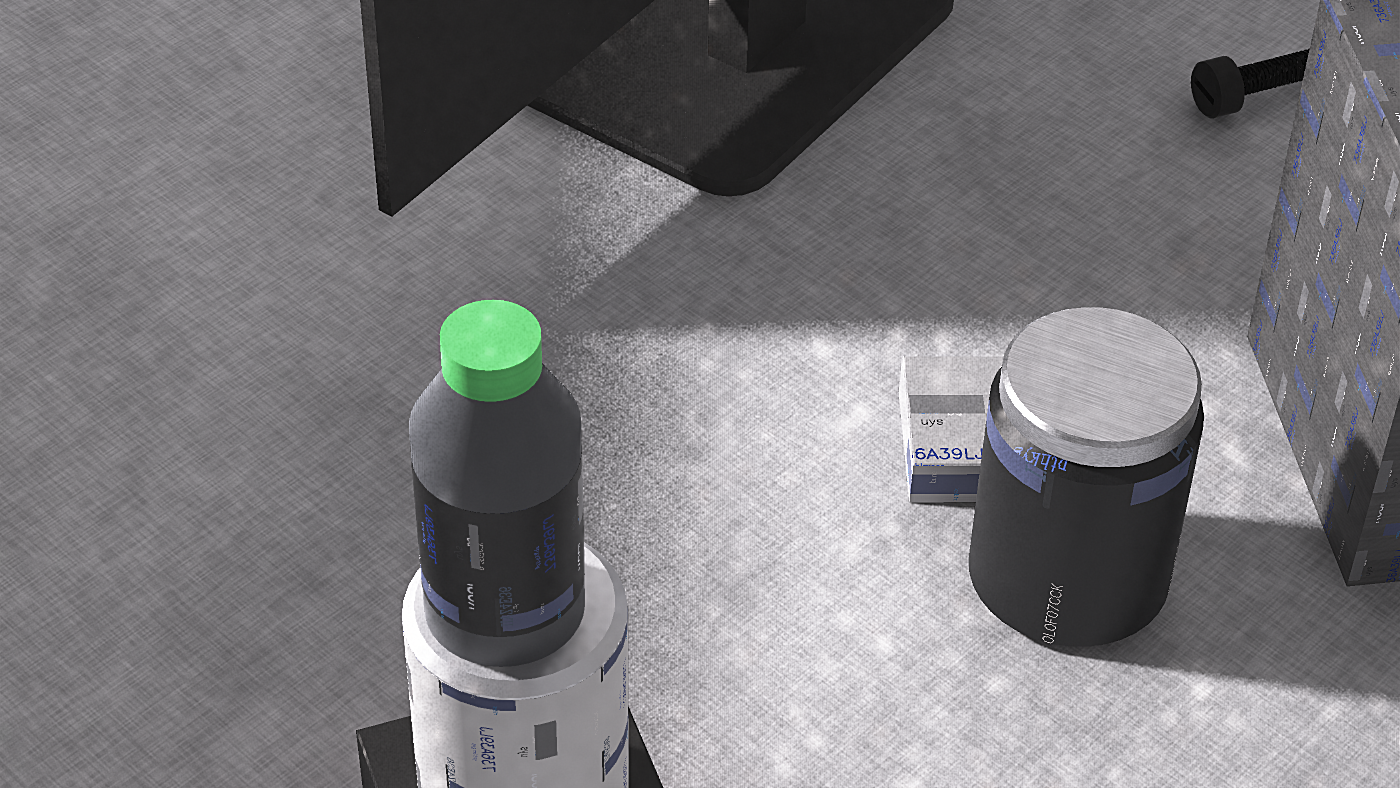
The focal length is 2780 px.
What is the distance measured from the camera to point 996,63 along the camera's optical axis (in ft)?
4.882

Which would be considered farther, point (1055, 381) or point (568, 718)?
point (1055, 381)

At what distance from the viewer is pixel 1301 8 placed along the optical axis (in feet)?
5.006

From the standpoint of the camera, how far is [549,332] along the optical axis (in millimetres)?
1338

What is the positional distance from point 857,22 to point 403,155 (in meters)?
0.328

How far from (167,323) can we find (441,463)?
53.7 cm

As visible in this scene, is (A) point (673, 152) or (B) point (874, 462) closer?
(B) point (874, 462)

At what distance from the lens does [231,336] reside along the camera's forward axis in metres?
1.333

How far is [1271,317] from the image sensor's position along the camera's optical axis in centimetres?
130.3

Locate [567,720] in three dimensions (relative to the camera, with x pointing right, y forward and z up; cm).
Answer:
(-4.3, 90.5, -10.6)

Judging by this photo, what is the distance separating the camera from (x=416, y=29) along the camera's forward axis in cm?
123.3

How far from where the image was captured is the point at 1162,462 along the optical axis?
3.709 feet

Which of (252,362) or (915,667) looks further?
(252,362)

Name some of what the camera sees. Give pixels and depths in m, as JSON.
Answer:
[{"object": "jar", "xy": [1085, 476], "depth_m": 1.126}]

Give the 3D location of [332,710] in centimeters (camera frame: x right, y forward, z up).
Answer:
(-15.5, 117.5, -13.4)

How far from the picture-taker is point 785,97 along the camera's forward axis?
1449mm

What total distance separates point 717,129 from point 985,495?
32.8cm

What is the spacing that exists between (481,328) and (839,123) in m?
0.652
